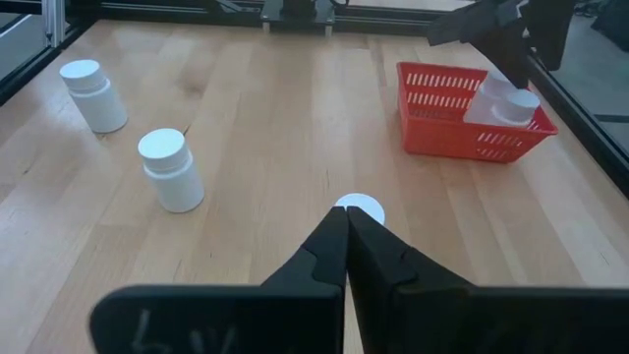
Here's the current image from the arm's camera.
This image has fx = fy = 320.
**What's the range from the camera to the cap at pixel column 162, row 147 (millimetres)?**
257mm

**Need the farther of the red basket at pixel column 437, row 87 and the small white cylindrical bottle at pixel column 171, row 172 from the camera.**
The red basket

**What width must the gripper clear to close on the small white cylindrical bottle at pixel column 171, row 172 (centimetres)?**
3.7cm

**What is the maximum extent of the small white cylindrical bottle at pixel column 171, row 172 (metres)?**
0.077m

